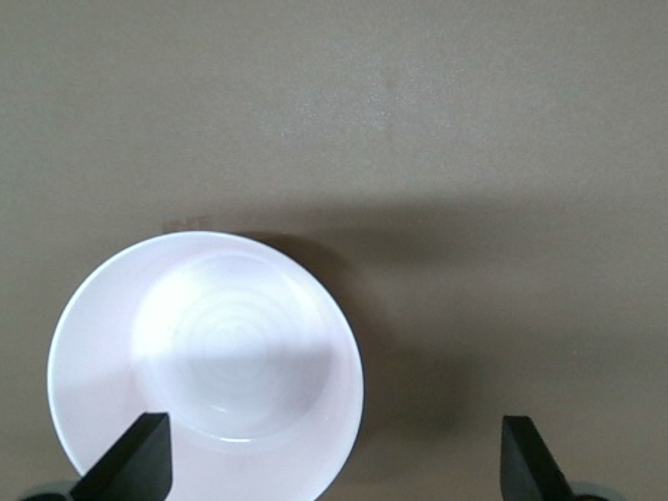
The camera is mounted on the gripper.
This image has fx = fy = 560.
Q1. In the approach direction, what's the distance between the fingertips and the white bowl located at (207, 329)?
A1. About 8.9 cm.

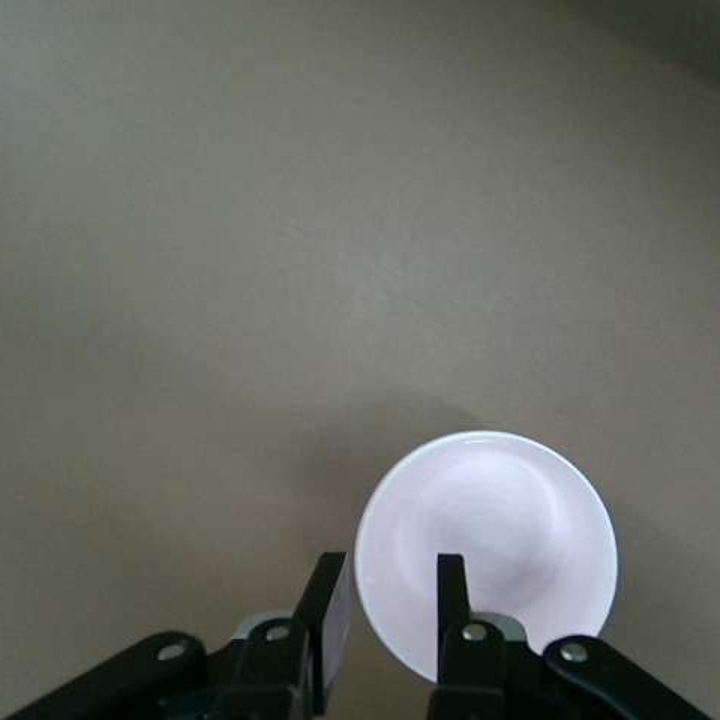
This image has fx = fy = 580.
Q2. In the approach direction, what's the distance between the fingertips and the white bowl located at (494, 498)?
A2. About 14.0 cm.

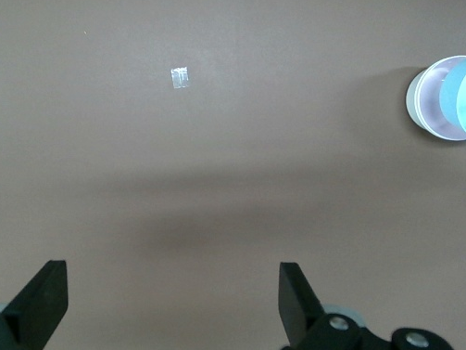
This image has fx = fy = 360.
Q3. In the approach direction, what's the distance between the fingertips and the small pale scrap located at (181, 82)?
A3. About 40.0 cm.

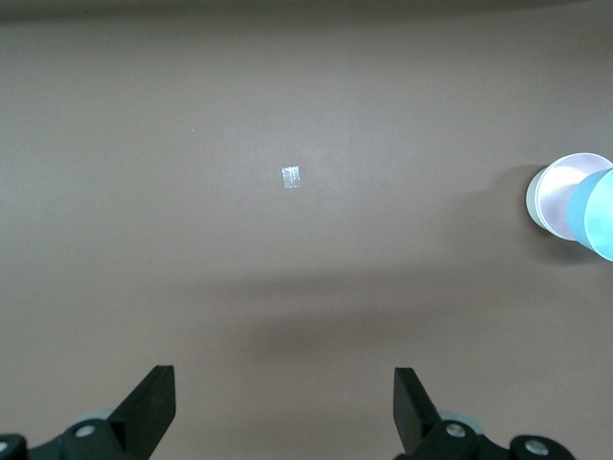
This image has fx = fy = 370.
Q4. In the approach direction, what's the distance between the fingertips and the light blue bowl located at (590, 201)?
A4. About 28.0 cm.

